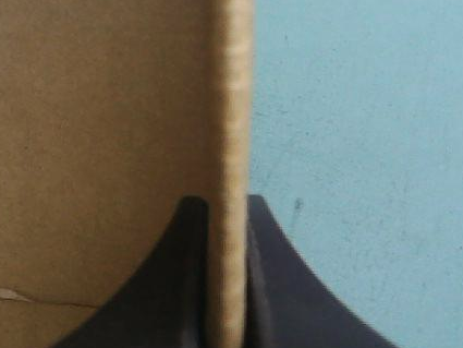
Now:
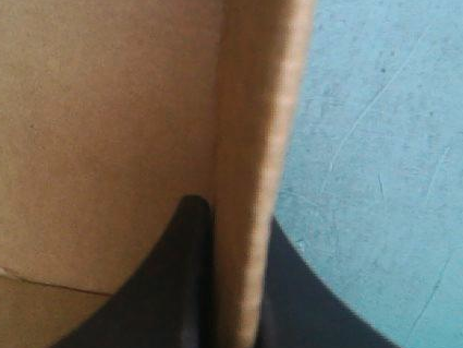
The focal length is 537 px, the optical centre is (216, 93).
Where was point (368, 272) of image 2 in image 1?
hidden
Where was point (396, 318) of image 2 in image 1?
hidden
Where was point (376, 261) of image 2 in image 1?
hidden
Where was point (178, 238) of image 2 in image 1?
on the gripper
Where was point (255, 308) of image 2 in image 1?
on the gripper
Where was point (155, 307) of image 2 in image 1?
on the gripper
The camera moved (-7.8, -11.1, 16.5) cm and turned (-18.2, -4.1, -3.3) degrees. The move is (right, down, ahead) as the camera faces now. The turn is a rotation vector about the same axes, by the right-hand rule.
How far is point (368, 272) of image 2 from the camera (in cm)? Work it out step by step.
Same point in image 1: hidden, so can't triangulate
Estimated depth ~ 26.0 cm
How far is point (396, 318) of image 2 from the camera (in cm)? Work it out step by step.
Same point in image 1: hidden, so can't triangulate
Estimated depth ~ 26.0 cm
